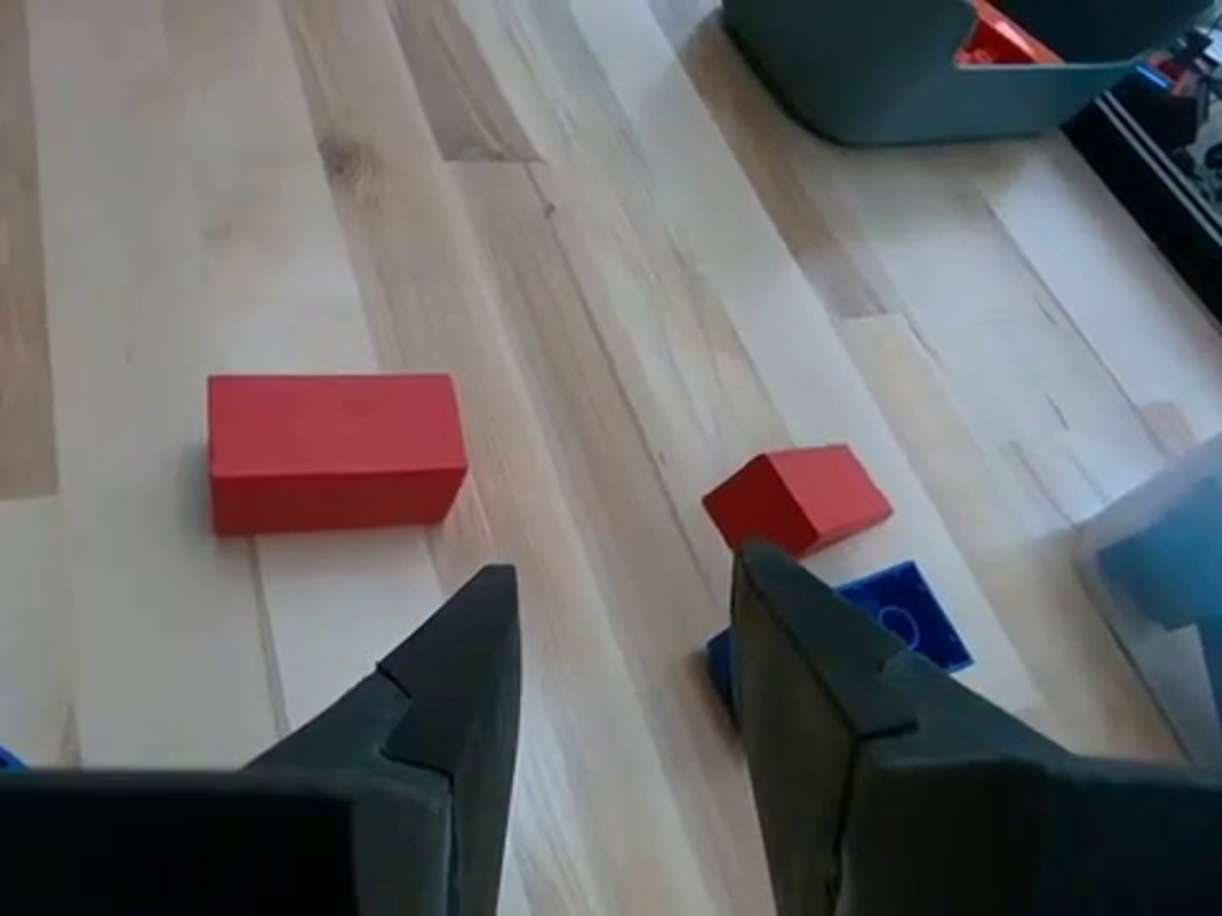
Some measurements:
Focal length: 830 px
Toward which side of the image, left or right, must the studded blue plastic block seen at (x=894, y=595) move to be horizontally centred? left
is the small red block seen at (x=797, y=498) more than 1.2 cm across yes
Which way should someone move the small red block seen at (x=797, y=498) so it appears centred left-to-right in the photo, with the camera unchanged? left
